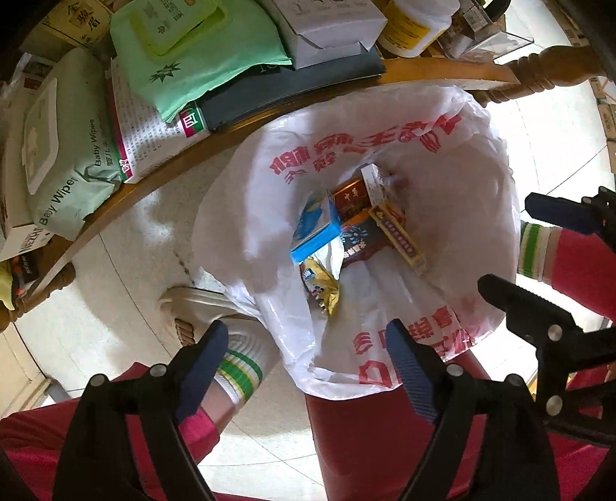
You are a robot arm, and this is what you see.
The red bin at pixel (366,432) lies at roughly 8 inches from the camera.
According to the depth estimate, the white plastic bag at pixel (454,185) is 8 inches from the camera.
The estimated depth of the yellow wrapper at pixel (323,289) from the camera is 12 inches.
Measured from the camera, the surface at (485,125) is 5 inches away.
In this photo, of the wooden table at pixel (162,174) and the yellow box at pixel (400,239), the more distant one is the yellow box.
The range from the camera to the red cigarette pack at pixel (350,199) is 12 inches.
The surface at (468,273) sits 8 inches from the camera.
